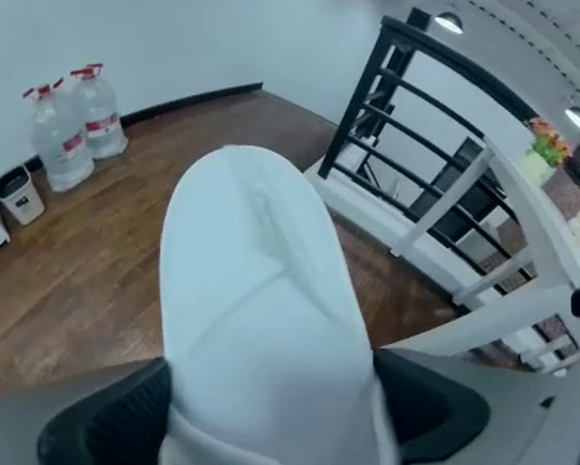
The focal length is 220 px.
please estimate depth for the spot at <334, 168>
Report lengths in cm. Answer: 142.4
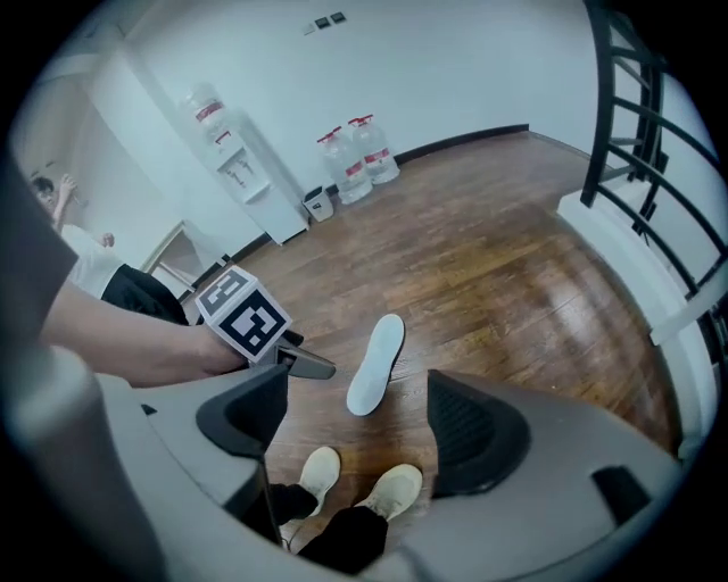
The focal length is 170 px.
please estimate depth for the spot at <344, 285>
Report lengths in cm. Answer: 84.4
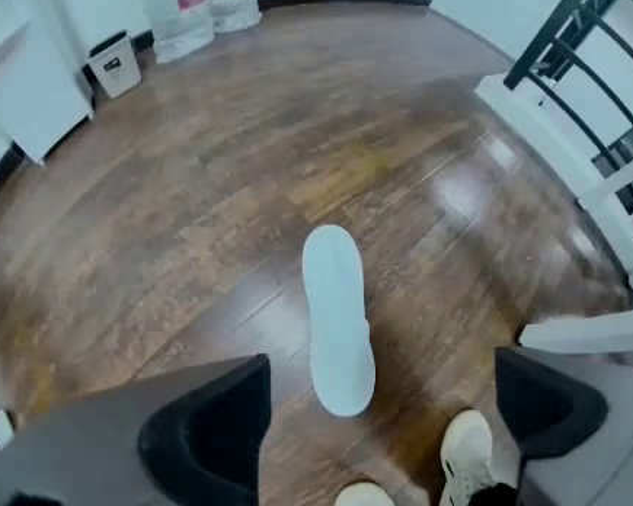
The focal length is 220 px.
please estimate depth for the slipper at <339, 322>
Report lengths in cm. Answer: 40.4
